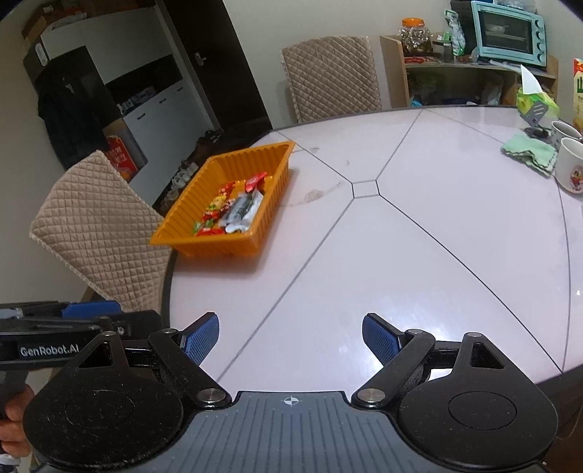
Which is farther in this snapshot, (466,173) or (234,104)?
(234,104)

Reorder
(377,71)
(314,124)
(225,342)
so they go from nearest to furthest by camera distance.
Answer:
(225,342) → (314,124) → (377,71)

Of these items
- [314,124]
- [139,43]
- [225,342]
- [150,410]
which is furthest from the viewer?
[139,43]

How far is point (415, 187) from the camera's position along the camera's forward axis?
0.43 m

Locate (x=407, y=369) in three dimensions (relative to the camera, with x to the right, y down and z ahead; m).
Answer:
(0.033, 0.033, 0.067)

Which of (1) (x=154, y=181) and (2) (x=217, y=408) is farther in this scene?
(1) (x=154, y=181)

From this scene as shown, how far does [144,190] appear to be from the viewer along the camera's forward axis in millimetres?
2063

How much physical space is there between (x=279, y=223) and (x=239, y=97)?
117.61 inches

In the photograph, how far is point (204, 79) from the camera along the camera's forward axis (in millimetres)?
2648

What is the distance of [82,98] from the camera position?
145.2 centimetres

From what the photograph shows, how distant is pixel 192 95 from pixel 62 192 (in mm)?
2611

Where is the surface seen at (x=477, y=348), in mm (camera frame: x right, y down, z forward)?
(65, 34, 74)

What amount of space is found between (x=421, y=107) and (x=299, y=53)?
28.62 inches

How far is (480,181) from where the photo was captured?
0.39 m

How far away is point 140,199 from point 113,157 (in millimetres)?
1496

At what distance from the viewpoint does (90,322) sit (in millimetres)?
123

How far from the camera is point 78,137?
1.49 m

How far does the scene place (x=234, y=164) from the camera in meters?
0.57

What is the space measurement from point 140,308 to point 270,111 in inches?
50.98

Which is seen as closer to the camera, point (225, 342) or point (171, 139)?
point (225, 342)

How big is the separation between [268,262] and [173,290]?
175mm

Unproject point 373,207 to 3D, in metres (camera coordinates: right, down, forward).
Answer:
(0.132, -0.071, 0.422)

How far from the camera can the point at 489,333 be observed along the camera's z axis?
9.38 inches
